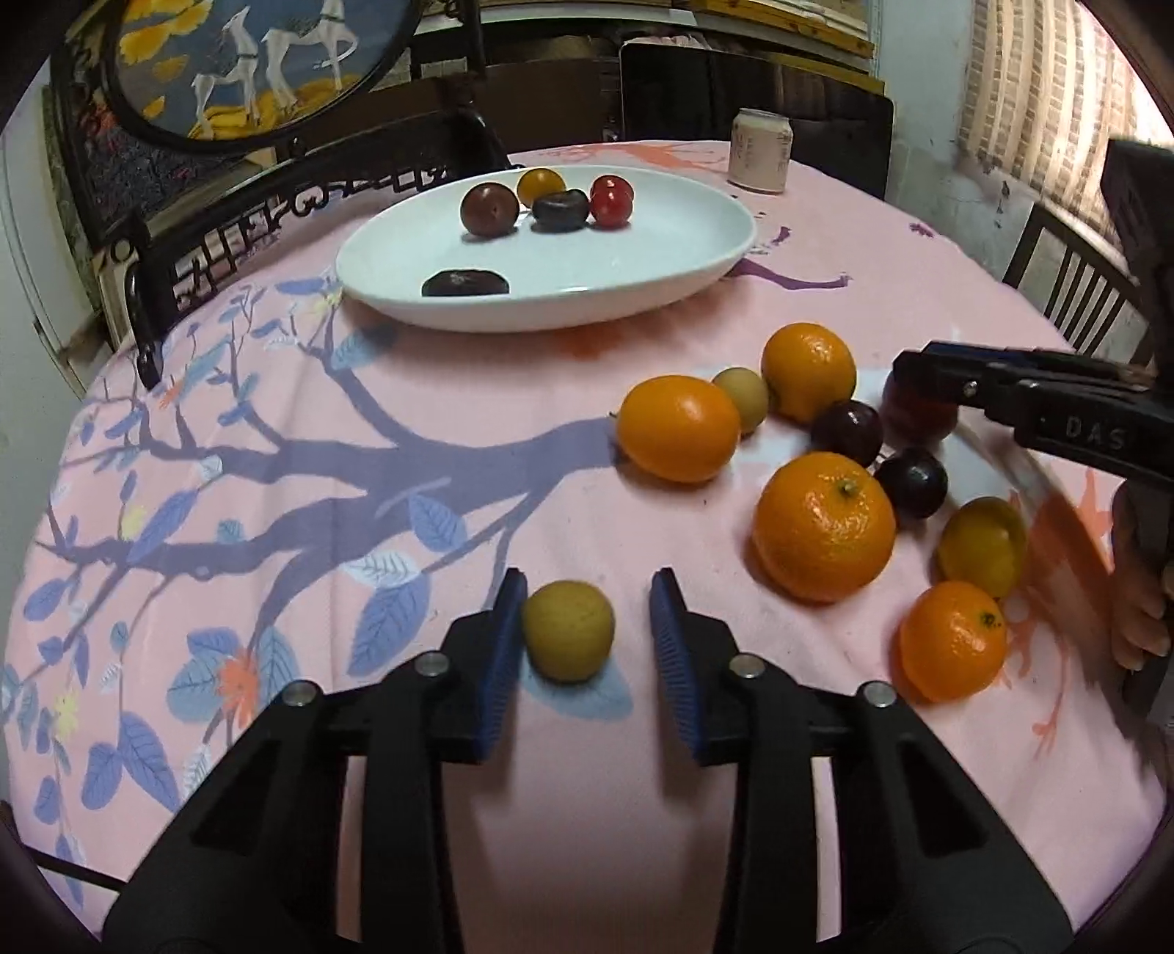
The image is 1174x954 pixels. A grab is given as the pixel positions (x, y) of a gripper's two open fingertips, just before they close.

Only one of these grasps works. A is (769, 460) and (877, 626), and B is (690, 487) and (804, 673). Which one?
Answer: A

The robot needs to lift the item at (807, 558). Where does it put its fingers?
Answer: [[732, 481], [889, 611]]

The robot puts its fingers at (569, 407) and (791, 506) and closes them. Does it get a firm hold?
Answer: No

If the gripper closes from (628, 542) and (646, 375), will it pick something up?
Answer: Yes

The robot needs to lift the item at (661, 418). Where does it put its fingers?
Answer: [[547, 465], [787, 443]]

